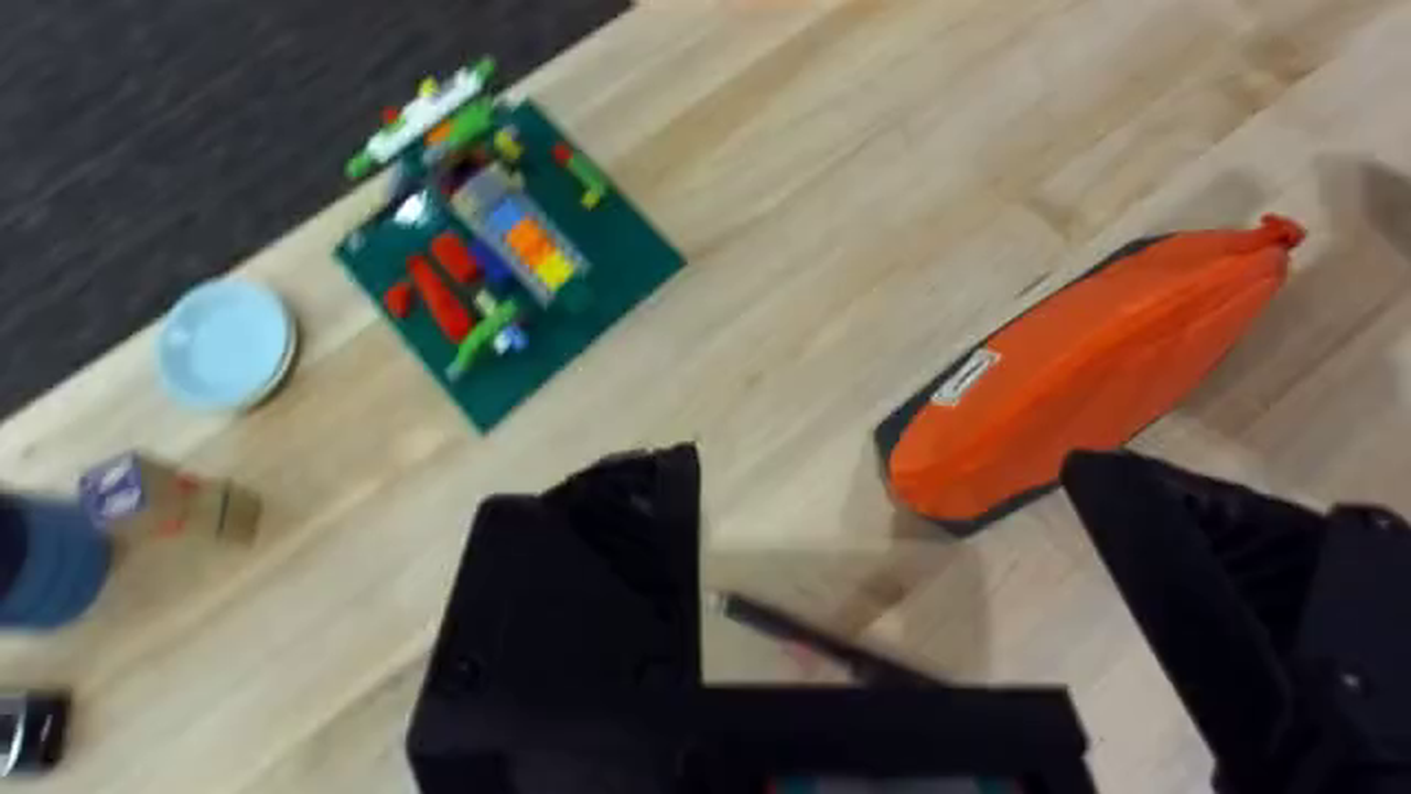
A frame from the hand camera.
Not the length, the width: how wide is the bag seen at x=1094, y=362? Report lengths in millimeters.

83

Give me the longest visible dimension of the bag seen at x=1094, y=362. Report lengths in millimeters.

234

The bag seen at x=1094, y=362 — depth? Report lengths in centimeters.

36.4

